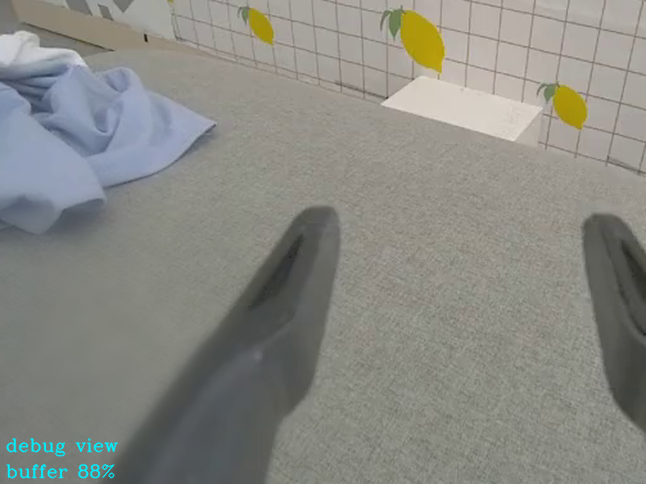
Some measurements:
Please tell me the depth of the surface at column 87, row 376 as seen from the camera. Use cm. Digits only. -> 29.6
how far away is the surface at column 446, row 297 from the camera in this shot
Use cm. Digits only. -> 31.0
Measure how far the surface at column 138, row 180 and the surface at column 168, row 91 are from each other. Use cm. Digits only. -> 14.0
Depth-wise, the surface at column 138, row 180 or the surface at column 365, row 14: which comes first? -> surface at column 138, row 180
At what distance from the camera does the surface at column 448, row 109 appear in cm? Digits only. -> 93.1
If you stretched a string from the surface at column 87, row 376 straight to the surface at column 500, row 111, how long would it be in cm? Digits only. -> 77.4
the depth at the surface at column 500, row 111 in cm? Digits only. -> 92.9
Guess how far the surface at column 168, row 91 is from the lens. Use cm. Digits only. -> 52.3
